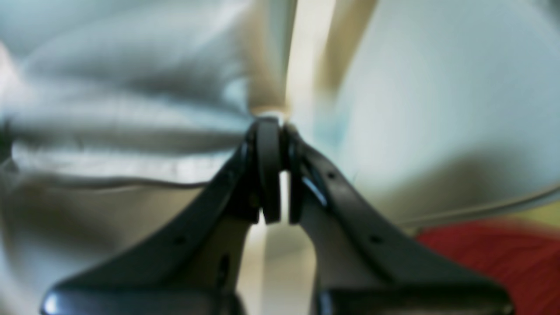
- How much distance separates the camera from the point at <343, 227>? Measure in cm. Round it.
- 6 cm
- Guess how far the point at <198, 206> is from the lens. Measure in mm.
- 71 mm
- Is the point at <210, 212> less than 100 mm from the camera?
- yes
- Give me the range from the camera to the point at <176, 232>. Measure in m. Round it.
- 0.06 m
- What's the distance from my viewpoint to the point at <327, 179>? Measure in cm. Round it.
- 8 cm
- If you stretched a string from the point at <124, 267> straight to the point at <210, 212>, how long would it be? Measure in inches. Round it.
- 1 in
